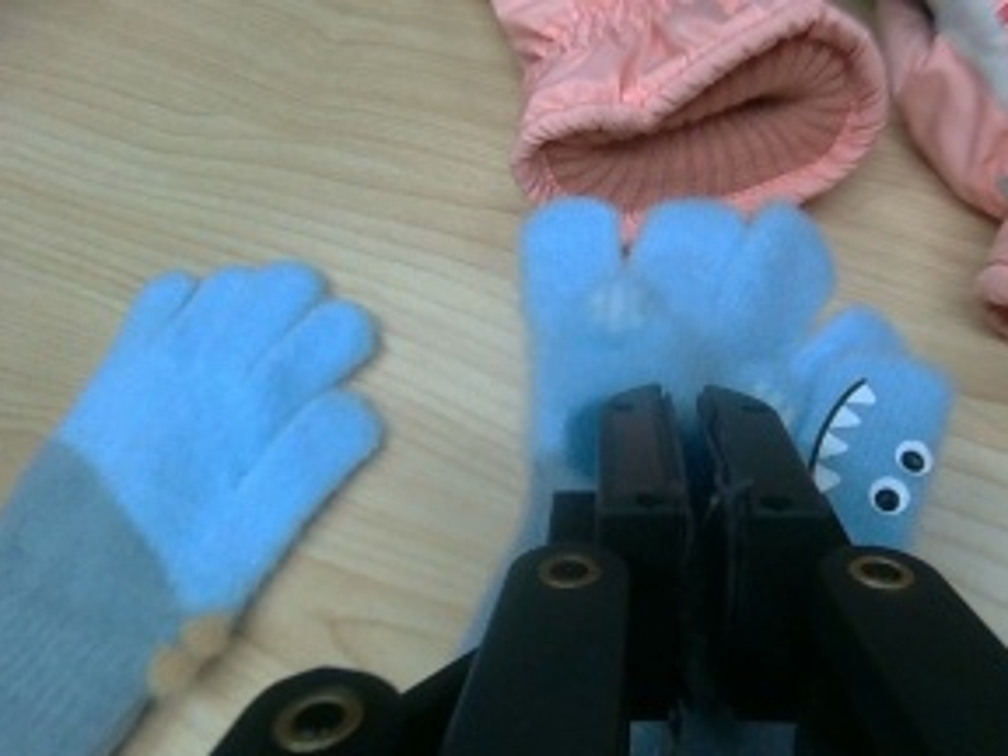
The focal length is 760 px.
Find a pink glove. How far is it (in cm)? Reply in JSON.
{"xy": [701, 96], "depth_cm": 18.7}
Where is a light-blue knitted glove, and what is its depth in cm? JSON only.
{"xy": [215, 432], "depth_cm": 18.8}
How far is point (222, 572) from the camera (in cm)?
17.0
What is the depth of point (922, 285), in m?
0.206
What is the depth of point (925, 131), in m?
0.215
